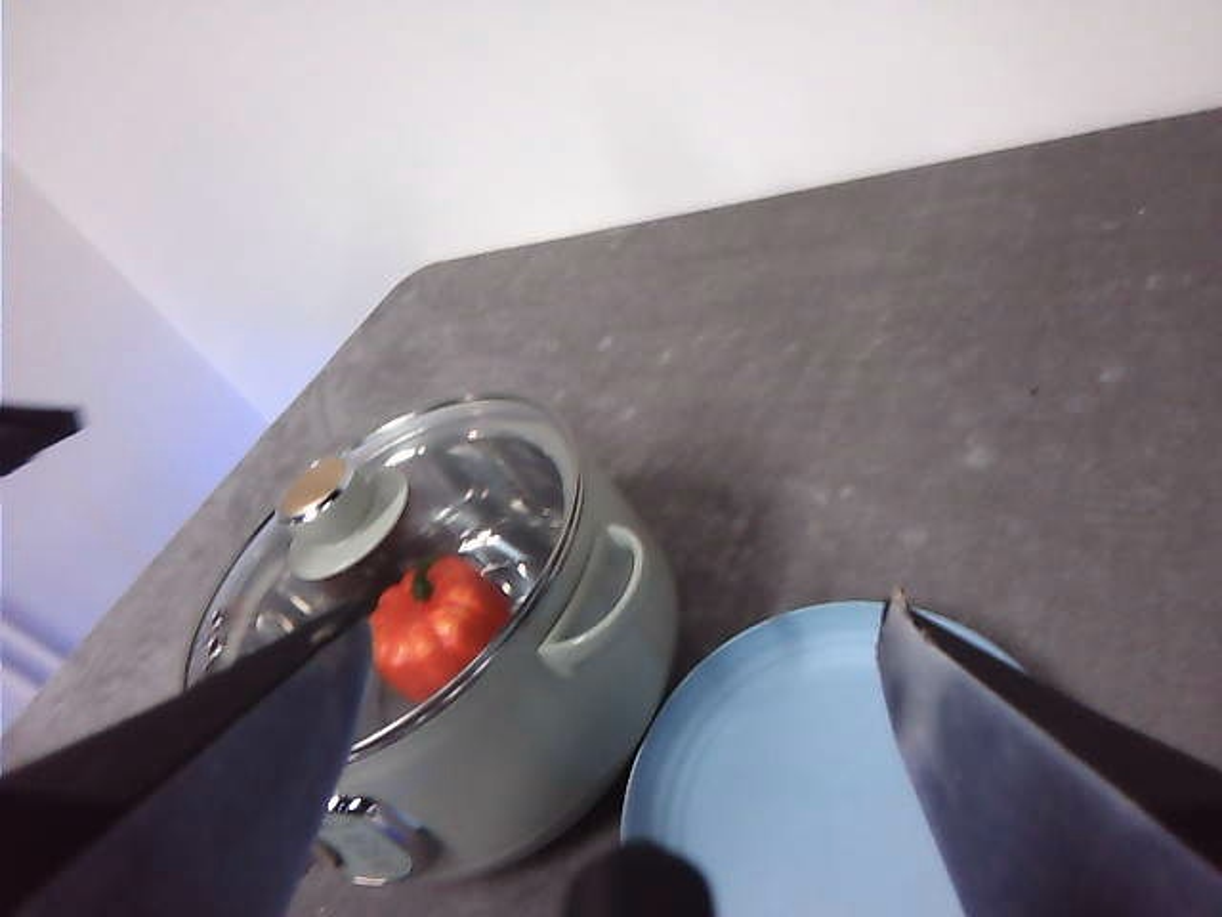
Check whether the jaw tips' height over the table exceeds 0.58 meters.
no
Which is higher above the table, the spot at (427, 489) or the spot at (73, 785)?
the spot at (73, 785)
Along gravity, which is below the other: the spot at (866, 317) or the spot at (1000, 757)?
the spot at (866, 317)
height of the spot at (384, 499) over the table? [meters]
0.167 meters
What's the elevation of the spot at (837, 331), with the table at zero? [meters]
0.000 meters
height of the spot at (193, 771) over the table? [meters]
0.344 meters
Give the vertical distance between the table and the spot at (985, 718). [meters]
0.302 meters
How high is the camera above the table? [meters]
0.387 meters
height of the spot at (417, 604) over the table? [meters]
0.105 meters
